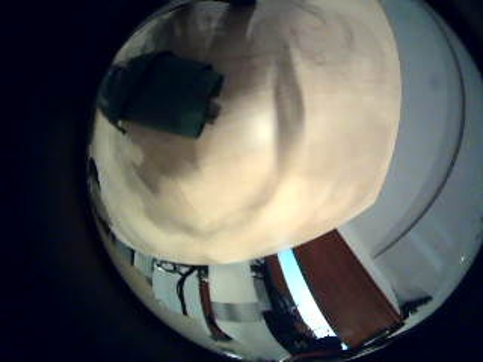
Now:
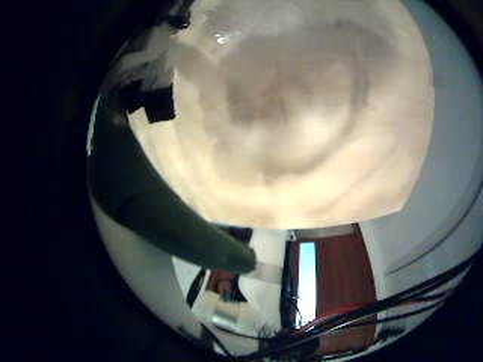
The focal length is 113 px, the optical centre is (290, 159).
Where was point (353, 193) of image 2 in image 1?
[320, 200]
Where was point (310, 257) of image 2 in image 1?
[292, 265]
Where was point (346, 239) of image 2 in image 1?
[321, 239]
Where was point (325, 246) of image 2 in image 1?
[303, 250]
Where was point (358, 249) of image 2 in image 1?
[337, 244]
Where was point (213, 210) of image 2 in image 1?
[152, 248]
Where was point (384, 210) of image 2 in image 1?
[359, 207]
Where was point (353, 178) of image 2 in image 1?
[316, 180]
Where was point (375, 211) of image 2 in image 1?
[350, 212]
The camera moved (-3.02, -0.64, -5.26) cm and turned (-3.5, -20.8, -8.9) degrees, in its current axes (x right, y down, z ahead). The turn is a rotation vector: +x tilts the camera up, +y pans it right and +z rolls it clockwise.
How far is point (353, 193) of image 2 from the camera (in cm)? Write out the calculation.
Same point in image 1: (320, 200)
Lens distortion: too large to triangulate
Depth by eye ≈ 15.3 cm
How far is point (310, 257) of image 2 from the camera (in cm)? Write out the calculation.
Same point in image 1: (292, 265)
Lens distortion: too large to triangulate
Depth by eye ≈ 101.9 cm
